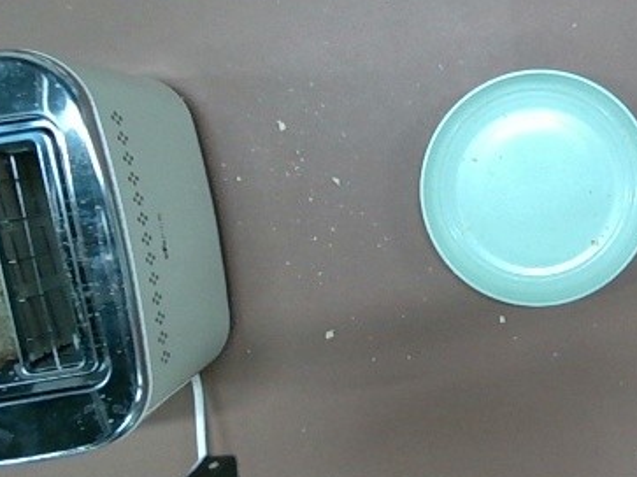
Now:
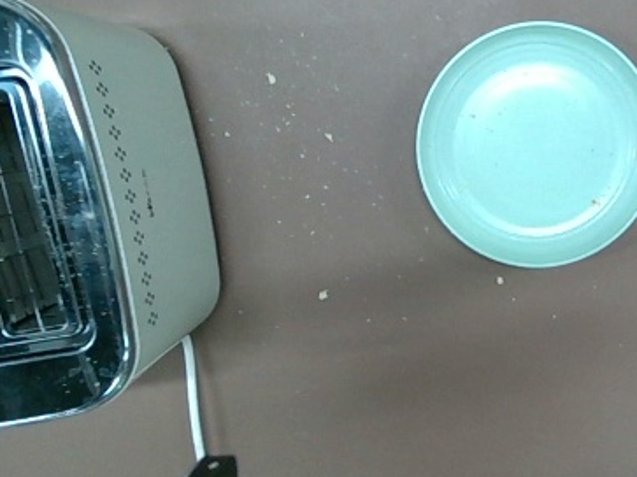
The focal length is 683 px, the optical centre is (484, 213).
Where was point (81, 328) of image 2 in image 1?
[97, 366]
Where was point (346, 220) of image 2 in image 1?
[352, 260]
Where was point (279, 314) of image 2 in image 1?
[287, 353]
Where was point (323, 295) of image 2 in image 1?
[330, 334]
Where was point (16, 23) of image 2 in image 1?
[44, 77]
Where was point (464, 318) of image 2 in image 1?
[467, 356]
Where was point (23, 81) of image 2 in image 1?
[50, 131]
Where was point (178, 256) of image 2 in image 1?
[190, 297]
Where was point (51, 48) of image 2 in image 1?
[77, 100]
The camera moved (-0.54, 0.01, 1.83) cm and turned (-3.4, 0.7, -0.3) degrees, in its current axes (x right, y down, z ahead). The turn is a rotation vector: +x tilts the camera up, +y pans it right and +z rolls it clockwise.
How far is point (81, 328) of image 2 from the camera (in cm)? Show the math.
Match in image 1: (97, 366)
Lens distortion: small
With the camera's turn undone = (97, 366) rotated by (3.4, -0.7, 0.3) degrees = (90, 323)
Parallax in x = 90 - 81 = 9 px, too small to triangulate
Estimated depth ≈ 39.4 cm
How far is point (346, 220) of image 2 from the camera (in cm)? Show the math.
Match in image 1: (352, 260)
Lens distortion: small
With the camera's turn undone = (352, 260) rotated by (3.4, -0.7, 0.3) degrees = (343, 219)
Parallax in x = 343 - 346 = -3 px, too small to triangulate
Estimated depth ≈ 57.4 cm
